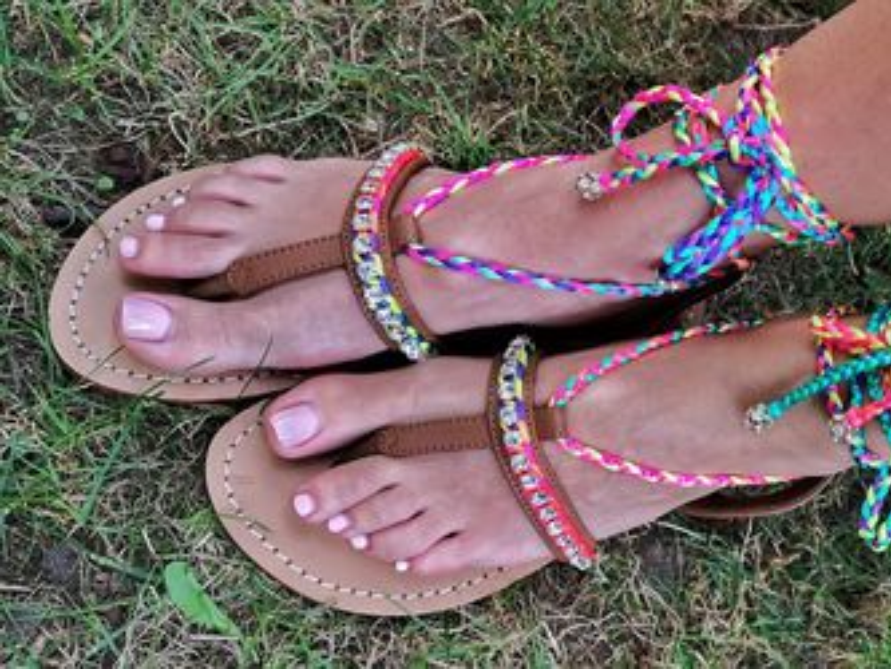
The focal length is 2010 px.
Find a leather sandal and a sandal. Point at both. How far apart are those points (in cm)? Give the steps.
Leather sandal: at (290, 263), depth ~ 71.0 cm
Sandal: at (402, 234), depth ~ 70.5 cm
Offset across the image ~ 4.2 cm
Depth offset = 71.0 - 70.5 = 0.5 cm
Total distance = sqrt(offset across the image**2 + depth offset**2) = sqrt(4.2**2 + 0.5**2) = 4.2 cm
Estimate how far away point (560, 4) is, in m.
0.790
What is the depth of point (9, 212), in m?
0.720
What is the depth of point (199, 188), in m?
0.727
